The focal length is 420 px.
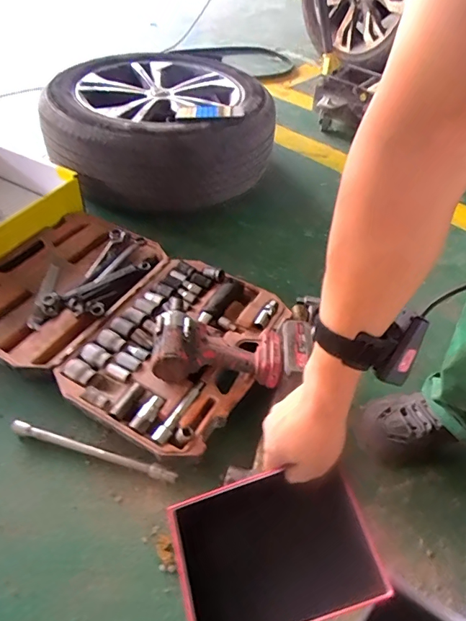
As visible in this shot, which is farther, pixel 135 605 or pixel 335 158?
pixel 335 158

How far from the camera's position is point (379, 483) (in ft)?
2.157

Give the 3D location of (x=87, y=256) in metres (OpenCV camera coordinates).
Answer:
(-0.309, -0.116, 0.903)

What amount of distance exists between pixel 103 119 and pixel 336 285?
861mm

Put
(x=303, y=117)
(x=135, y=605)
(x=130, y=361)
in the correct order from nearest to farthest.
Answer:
1. (x=135, y=605)
2. (x=130, y=361)
3. (x=303, y=117)

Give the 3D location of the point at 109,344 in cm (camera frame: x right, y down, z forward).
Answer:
(-21.6, 6.0, 74.6)

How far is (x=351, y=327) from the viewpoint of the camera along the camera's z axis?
359 millimetres

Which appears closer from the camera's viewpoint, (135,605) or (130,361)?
(135,605)

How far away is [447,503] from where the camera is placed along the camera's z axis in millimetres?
652

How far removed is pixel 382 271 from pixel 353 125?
4.502ft

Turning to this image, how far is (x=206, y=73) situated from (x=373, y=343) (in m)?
1.140

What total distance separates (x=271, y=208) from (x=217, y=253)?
13.15 inches

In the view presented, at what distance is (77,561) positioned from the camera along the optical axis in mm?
570

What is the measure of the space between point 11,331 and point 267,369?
466mm

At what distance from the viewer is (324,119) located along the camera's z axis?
1.474 m

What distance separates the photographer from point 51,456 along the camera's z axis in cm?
64.7

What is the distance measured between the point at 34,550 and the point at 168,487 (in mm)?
191

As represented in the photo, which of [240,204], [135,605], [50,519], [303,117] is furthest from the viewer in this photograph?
[303,117]

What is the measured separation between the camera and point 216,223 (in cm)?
113.1

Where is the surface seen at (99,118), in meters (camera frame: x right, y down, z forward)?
(-0.310, -0.446, 0.989)

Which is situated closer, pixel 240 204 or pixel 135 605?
pixel 135 605

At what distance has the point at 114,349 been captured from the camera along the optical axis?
0.745m

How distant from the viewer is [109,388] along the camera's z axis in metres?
0.699
